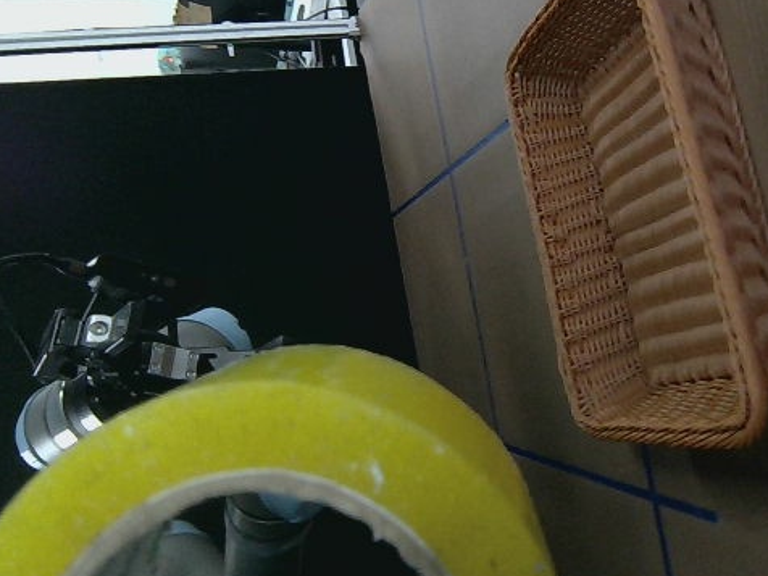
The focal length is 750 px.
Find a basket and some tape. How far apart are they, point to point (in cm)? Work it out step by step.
Basket: at (680, 344), depth ≈ 57.9 cm
Tape: at (342, 428), depth ≈ 11.1 cm
Gap across the image ≈ 20.0 cm
Depth gap = 57.9 - 11.1 = 46.8 cm
Total distance = √(gap across the image² + depth gap²) = √(20.0² + 46.8²) = 50.9 cm
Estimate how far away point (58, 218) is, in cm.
131.4
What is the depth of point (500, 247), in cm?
94.4
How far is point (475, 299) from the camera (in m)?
1.067
